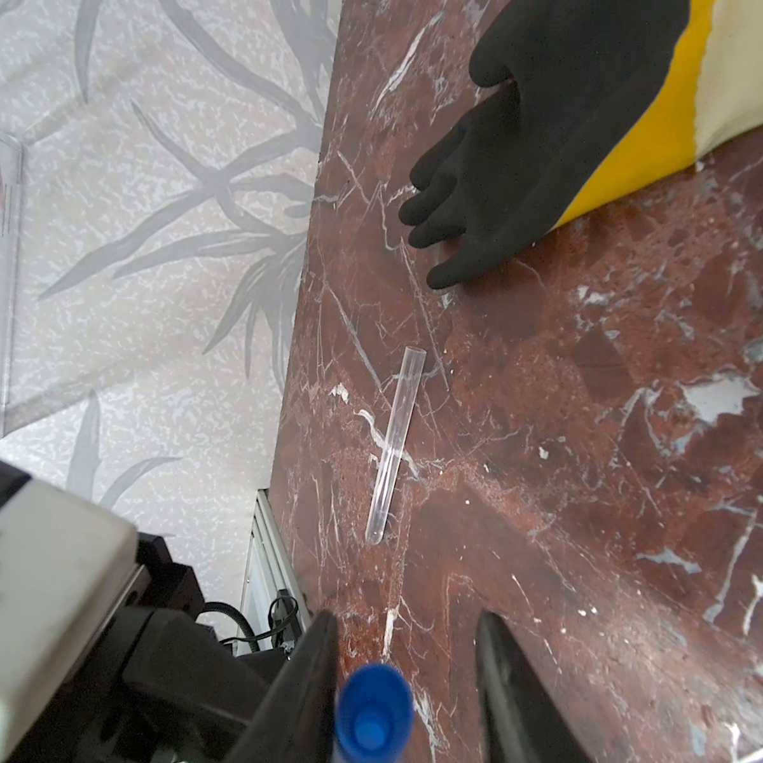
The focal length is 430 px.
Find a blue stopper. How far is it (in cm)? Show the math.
Pixel: (376, 697)
Opposite edges: (336, 713), (413, 713)
Apparent size = 413 − 336 = 77 px
True size ≈ 1.5 cm
Depth = focal length × true size ÷ apparent size = 430 × 1.5 ÷ 77 = 8.4 cm
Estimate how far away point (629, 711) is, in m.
0.163
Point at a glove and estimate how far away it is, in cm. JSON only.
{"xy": [631, 83], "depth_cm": 16.0}
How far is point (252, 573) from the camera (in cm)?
70.8
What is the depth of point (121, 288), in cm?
56.8
